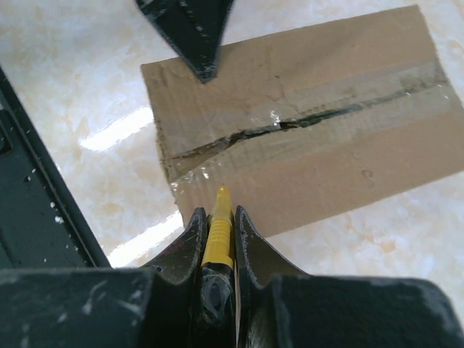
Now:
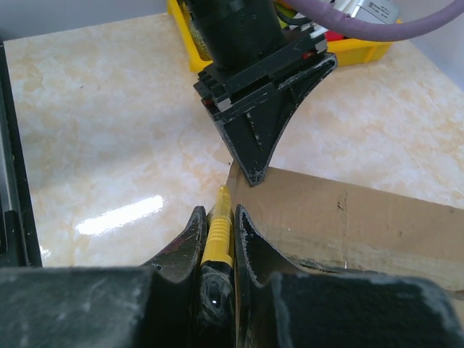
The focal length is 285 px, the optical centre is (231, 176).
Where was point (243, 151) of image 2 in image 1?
moved
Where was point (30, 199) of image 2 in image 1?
[18, 97]
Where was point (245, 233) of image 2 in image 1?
on the gripper
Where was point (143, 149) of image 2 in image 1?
[121, 30]
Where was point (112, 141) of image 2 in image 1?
[85, 24]
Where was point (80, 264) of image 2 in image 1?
[86, 151]
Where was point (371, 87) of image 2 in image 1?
out of view
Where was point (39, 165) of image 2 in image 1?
[14, 60]
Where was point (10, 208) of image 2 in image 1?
[0, 108]
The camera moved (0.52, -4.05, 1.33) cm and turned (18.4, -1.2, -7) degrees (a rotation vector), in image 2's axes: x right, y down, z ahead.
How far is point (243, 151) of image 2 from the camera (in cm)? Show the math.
In image 1: it moved, so can't triangulate
Estimated depth ~ 23.5 cm
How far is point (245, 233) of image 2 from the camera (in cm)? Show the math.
In image 1: it moves with the camera, so can't triangulate
Estimated depth ~ 10.6 cm
